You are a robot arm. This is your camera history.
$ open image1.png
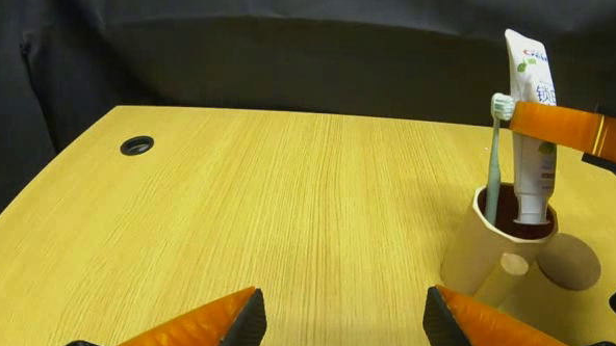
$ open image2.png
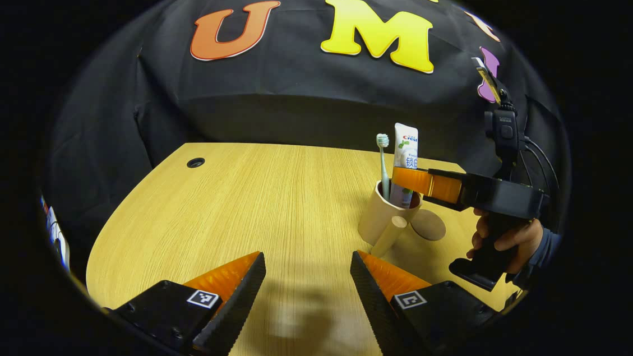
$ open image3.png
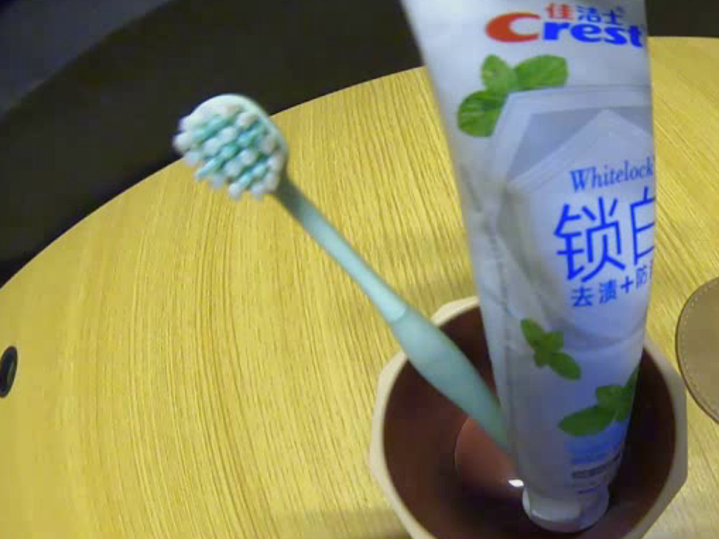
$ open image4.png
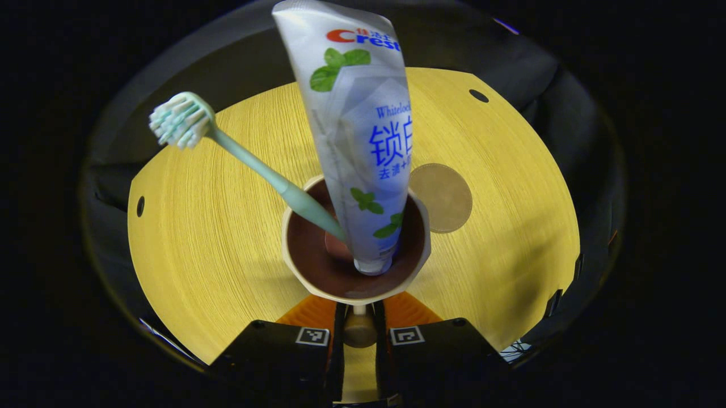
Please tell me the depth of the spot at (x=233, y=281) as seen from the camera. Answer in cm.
20.4 cm
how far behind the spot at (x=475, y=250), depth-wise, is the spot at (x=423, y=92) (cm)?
8.3 cm
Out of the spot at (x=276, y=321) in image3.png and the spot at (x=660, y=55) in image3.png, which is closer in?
the spot at (x=276, y=321) in image3.png
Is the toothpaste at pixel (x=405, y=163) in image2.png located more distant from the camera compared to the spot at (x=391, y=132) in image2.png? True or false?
false
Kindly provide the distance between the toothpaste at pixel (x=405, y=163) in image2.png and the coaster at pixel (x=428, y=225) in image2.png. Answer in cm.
18.5 cm
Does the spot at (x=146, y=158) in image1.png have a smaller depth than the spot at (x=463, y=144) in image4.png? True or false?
false
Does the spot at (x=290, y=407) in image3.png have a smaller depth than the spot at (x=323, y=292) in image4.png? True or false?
false
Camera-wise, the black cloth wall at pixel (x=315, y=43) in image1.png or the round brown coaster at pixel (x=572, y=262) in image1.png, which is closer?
the round brown coaster
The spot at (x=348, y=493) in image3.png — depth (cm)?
20.4 cm
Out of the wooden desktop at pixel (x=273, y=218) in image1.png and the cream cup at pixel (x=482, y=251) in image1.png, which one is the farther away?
the wooden desktop
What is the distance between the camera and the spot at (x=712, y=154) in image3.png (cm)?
24.7 cm
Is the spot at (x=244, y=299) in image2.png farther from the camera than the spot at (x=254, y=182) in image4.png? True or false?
false
